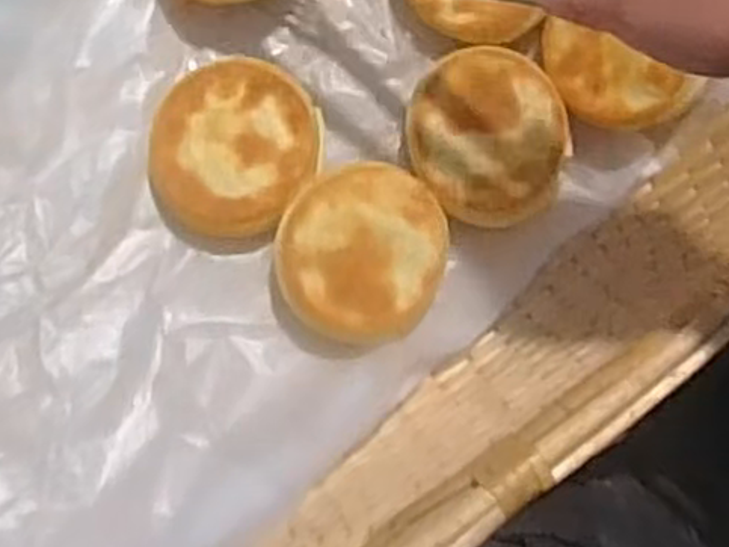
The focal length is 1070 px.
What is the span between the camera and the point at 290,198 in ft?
2.062

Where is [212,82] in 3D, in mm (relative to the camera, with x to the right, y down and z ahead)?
(-87, -114, 633)

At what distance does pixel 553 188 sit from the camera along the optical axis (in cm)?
63.3

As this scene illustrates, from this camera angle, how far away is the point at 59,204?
2.133 feet

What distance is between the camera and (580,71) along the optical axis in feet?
2.035

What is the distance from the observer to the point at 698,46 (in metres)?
0.384

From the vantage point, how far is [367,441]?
63.3 cm

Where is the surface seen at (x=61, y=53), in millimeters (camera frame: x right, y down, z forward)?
(-177, -132, 646)

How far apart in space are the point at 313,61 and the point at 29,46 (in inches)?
6.58

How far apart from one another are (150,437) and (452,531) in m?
0.212

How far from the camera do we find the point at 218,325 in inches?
25.93

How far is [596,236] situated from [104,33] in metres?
0.323

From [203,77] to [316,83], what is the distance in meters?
0.081

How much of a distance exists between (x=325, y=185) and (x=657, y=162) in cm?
20.5

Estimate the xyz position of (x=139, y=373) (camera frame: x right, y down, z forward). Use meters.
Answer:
(-0.126, 0.054, 0.646)

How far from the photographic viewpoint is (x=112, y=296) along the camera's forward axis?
653mm

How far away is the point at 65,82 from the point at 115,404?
190mm

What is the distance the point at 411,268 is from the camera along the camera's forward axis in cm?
63.0
